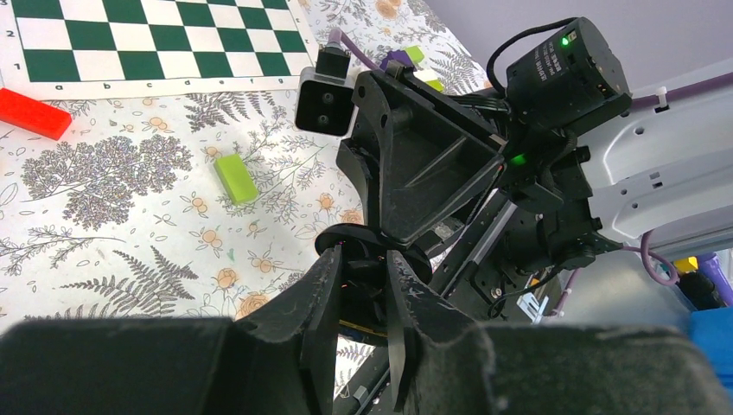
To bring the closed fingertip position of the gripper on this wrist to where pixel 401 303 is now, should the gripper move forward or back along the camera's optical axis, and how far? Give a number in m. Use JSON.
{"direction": "back", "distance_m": 0.058}

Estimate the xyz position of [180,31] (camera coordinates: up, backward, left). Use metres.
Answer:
(0.208, -0.426, 0.218)

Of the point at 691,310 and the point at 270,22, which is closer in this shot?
the point at 270,22

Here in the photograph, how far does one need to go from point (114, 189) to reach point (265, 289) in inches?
6.44

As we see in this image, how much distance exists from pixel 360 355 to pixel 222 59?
37.2 cm

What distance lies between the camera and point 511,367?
0.031 metres

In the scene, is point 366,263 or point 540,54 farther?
point 540,54

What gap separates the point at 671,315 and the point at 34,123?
0.949 m

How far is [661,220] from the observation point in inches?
14.37

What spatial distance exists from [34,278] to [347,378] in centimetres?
33.4

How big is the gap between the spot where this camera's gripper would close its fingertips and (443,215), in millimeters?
47

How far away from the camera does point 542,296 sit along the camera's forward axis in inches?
21.02

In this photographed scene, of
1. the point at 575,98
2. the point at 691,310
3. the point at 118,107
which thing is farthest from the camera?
the point at 691,310

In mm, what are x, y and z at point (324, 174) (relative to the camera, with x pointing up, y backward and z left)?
(44, -445, 52)

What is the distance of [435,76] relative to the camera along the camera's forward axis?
56.3 cm

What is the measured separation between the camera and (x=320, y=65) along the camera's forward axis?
262 millimetres

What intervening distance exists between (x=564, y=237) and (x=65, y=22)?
1.888ft

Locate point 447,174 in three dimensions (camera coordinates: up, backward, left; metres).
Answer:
(0.019, -0.193, -0.041)

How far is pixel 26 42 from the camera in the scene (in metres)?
0.345

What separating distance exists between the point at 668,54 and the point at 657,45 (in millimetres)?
21

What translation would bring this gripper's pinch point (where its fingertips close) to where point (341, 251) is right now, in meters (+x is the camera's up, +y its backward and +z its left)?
(0.003, 0.006, 0.008)

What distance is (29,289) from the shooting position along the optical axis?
0.281 metres

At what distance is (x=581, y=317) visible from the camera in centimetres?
55.8

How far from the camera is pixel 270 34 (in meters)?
0.488

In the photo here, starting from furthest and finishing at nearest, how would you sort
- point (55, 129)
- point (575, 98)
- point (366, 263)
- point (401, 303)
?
1. point (55, 129)
2. point (575, 98)
3. point (366, 263)
4. point (401, 303)

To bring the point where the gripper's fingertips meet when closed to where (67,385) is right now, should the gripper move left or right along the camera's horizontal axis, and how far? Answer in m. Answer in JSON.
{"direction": "left", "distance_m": 0.023}

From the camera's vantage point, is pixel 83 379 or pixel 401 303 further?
pixel 401 303
